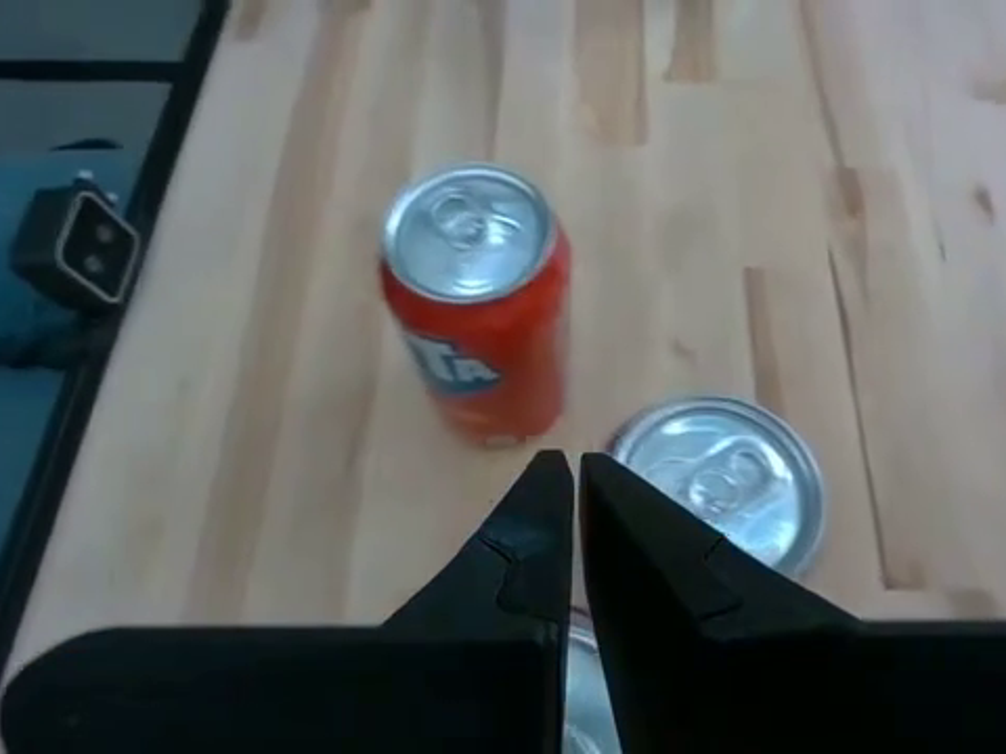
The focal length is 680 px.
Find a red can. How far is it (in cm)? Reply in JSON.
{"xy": [476, 254], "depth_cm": 21.2}
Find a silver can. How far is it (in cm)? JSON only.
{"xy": [719, 453], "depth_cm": 17.9}
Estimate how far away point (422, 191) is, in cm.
22.3
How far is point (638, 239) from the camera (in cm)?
35.4
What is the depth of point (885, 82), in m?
0.390
